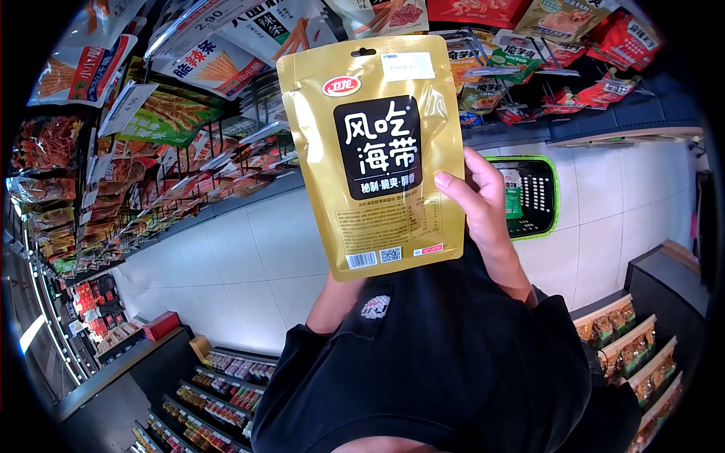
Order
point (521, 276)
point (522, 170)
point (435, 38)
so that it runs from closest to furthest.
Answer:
1. point (435, 38)
2. point (521, 276)
3. point (522, 170)

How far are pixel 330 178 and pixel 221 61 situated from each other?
30.0 centimetres

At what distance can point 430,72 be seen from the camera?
18.1 cm

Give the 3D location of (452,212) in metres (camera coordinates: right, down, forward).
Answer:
(0.106, -0.023, 0.252)

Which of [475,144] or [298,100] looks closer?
[298,100]

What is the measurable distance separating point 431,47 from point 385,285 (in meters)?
0.313

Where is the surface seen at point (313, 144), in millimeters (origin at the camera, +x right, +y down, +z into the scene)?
(-43, -82, 207)

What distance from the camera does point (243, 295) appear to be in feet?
6.134

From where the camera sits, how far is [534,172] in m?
0.930

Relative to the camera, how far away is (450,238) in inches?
10.73

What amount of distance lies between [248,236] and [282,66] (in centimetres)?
158.2

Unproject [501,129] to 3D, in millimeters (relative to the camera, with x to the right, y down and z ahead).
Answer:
(783, -569, 1027)

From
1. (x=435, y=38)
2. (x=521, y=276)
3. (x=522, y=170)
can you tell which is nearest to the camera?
(x=435, y=38)

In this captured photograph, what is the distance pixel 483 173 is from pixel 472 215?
0.047 m

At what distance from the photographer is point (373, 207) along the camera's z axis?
0.236 m

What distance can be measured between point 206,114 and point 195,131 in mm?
78

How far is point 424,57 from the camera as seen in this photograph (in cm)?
17.5

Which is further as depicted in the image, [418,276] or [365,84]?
[418,276]

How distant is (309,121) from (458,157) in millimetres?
150

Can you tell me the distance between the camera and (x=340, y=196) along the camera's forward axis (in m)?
0.232

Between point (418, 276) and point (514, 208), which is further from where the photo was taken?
point (514, 208)

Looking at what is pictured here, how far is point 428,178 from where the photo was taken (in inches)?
9.12

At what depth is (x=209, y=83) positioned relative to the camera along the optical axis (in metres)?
0.296
